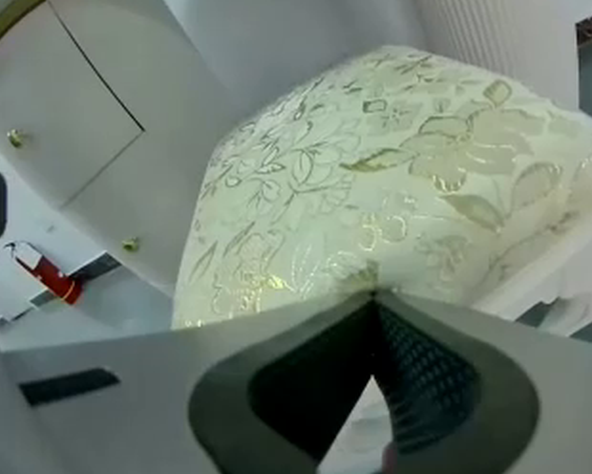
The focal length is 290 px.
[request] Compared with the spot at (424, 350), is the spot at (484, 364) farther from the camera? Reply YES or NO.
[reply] NO
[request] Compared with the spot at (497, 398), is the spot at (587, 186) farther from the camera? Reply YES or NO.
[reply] YES
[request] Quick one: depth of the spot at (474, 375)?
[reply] ~0.064 m
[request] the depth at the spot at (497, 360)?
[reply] ~0.066 m
